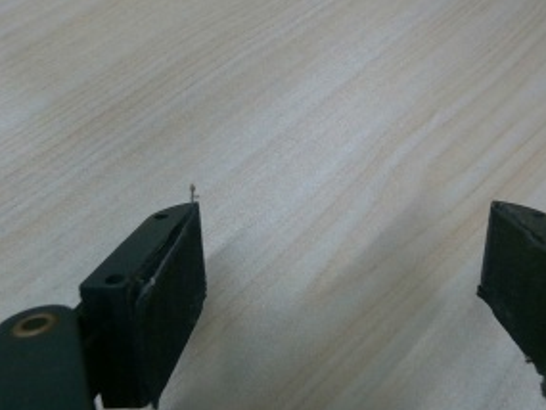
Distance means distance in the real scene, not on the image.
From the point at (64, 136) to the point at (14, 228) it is 2.9cm.
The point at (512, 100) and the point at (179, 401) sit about 13.7cm from each other.
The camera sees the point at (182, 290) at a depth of 8.2cm.
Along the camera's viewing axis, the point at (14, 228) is 11.8cm out.
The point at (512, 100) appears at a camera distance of 13.5cm.
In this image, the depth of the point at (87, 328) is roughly 6.7cm.
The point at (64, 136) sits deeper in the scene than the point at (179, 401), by 2.6cm.
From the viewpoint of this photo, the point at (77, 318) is 6.6cm away.
